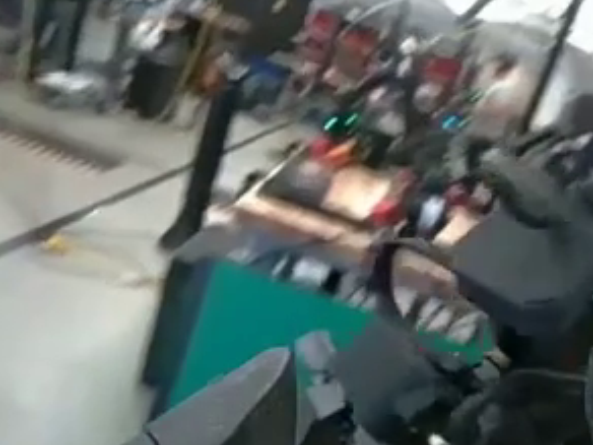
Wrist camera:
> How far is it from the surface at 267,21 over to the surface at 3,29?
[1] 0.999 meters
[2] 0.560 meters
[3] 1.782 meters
3
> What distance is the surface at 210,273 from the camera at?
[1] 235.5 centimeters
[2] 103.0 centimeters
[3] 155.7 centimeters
3
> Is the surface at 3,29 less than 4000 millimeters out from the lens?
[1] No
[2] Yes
1
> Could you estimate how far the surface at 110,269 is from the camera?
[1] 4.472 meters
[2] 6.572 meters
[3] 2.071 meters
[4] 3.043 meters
4
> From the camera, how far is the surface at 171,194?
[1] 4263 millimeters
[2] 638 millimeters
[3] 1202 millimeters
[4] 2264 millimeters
1
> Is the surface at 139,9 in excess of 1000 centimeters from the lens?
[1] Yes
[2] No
2
